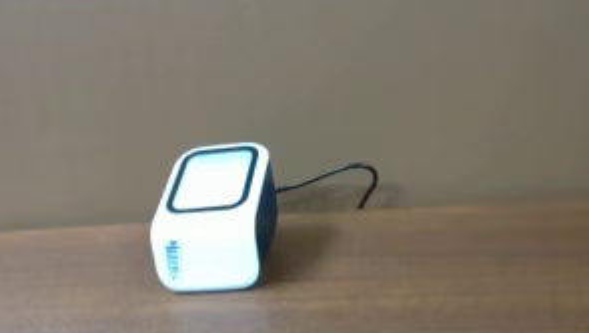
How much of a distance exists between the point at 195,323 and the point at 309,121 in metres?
0.239

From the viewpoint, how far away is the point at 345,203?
26.05 inches

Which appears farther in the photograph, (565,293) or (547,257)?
(547,257)

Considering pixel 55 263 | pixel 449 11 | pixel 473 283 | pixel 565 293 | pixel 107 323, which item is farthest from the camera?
pixel 55 263

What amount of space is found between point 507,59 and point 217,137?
0.291m

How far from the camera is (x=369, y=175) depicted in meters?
0.645

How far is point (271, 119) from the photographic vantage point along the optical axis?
25.54 inches

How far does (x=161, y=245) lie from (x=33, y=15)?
29.3 cm

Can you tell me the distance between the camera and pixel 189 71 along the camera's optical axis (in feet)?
2.137

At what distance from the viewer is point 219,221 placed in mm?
518

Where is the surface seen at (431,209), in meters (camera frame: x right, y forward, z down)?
(0.131, 0.606, 0.041)

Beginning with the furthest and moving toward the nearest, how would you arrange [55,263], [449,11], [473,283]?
[55,263] → [449,11] → [473,283]

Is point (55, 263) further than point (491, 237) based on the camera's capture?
Yes

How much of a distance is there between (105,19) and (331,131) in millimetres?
242

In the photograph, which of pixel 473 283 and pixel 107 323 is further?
pixel 107 323

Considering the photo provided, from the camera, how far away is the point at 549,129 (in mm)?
586

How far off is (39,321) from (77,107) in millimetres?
245

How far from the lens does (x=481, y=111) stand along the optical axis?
0.595 meters

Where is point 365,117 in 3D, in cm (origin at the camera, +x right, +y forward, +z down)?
(6.9, 62.5, -4.6)

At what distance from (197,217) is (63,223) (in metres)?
0.290

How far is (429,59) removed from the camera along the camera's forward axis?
591mm

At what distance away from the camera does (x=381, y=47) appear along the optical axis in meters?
0.598

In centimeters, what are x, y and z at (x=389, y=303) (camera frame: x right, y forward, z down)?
(7.0, 46.7, 10.1)
